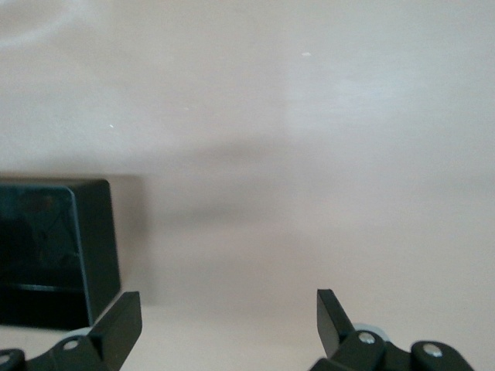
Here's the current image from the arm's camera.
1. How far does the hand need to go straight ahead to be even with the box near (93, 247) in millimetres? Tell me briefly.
294 millimeters or so.
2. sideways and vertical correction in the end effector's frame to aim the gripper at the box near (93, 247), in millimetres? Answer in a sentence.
It's 229 millimeters left and 69 millimeters down in the gripper's frame.
